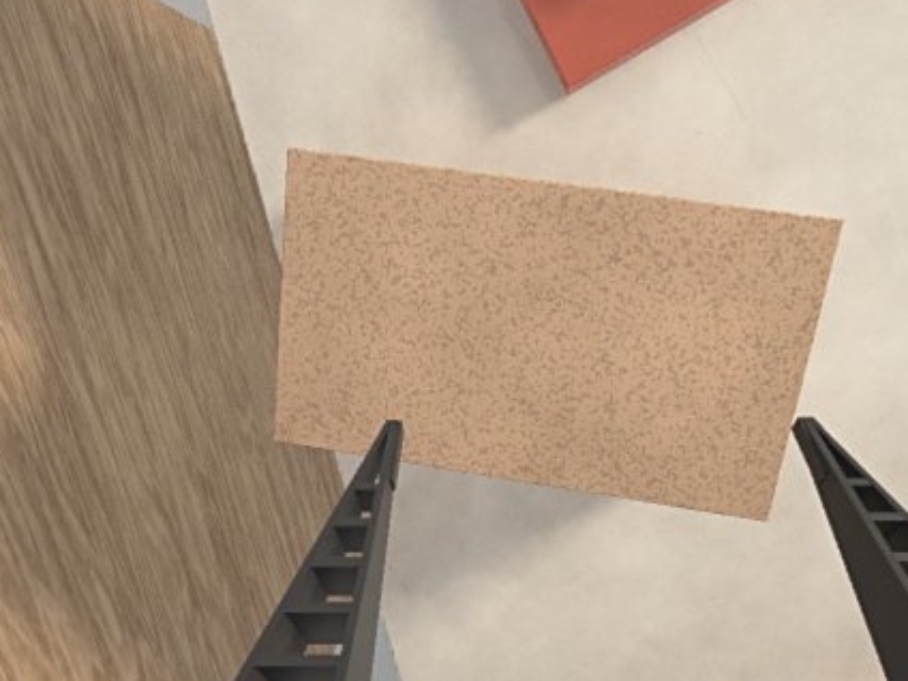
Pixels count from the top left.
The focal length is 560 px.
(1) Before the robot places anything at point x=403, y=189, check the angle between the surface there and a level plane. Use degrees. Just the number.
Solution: 0
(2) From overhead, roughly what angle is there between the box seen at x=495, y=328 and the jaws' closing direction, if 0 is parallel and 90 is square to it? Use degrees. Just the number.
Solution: 8
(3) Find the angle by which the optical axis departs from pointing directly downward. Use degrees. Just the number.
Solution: 16
